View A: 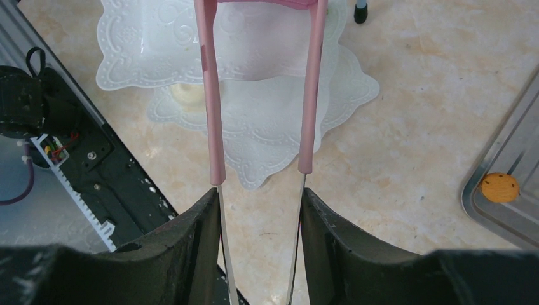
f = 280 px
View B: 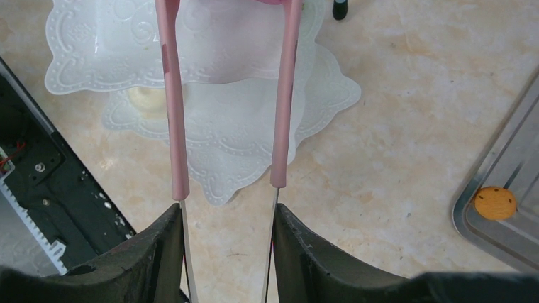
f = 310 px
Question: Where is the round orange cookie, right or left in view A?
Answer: right

